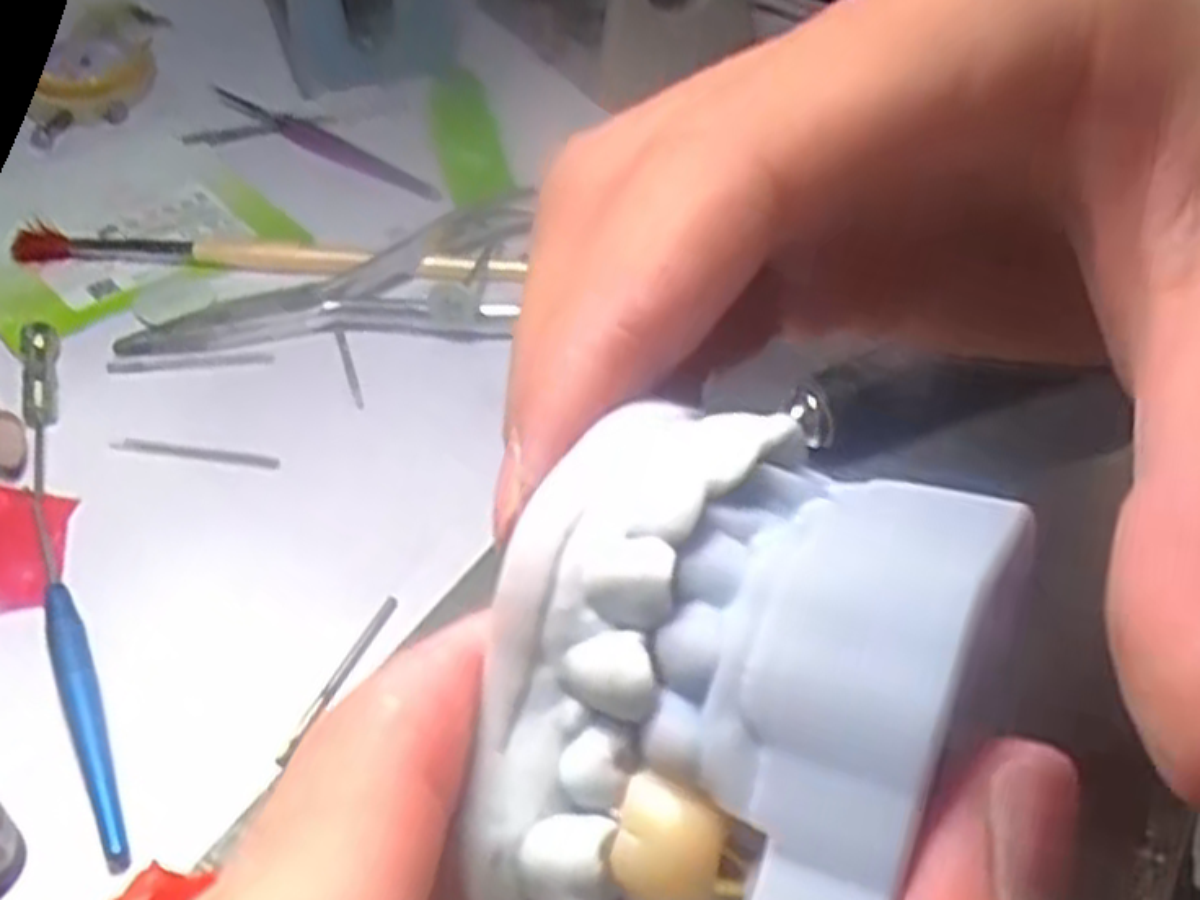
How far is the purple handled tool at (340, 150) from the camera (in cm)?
39.9
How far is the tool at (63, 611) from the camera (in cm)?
27.0
